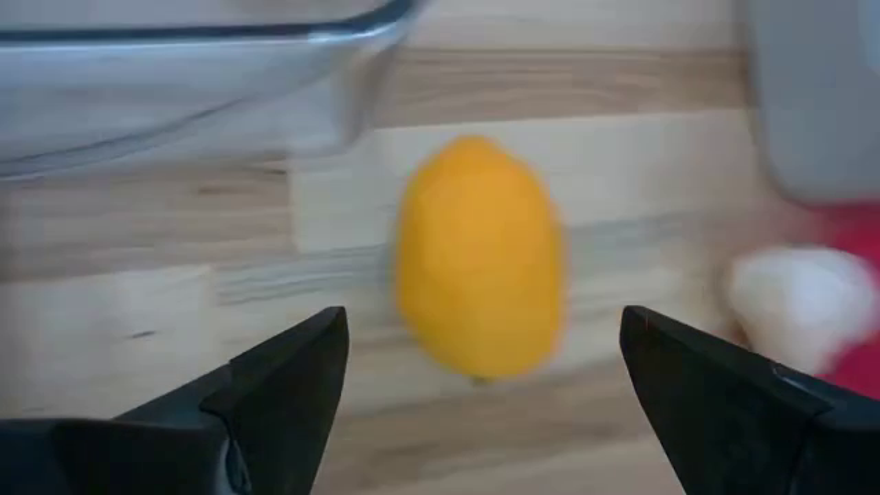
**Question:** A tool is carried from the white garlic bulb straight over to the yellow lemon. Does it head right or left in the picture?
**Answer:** left

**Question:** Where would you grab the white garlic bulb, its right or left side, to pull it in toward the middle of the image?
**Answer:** left

